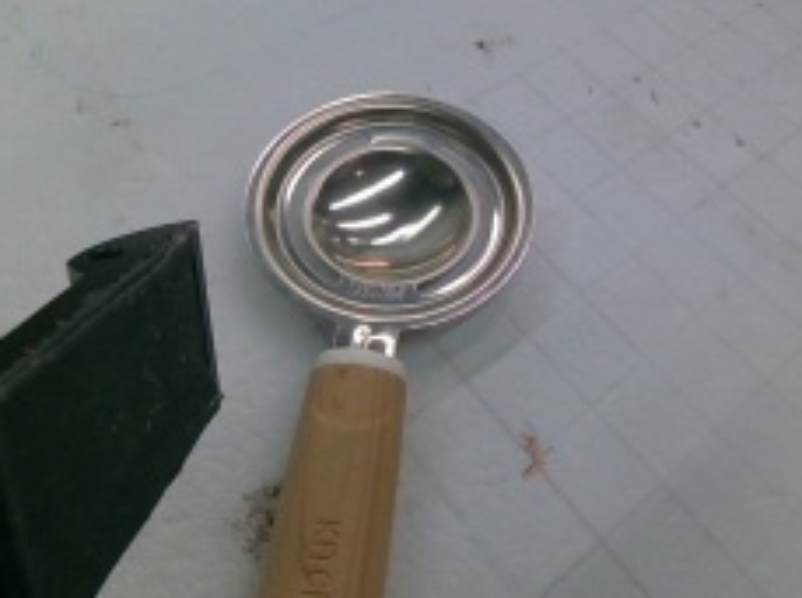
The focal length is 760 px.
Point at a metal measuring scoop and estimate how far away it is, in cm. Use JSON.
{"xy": [386, 197], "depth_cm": 20.1}
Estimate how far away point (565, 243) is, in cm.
21.1
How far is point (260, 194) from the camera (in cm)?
19.4
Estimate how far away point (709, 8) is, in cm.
27.7
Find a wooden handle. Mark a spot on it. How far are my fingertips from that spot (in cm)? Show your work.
Where the fingertips would meet: pixel (562, 263), depth ~ 11.4 cm
Wooden handle: pixel (323, 571), depth ~ 14.1 cm
Ahead = object depth - fingertip depth = 14.1 - 11.4 = 2.7 cm
Right of the fingertips ~ -4.2 cm
Down from the fingertips ~ 5.9 cm
Distance = sqrt(ahead**2 + right**2 + down**2) = sqrt(2.7**2 + (-4.2)**2 + 5.9**2) = 7.7 cm
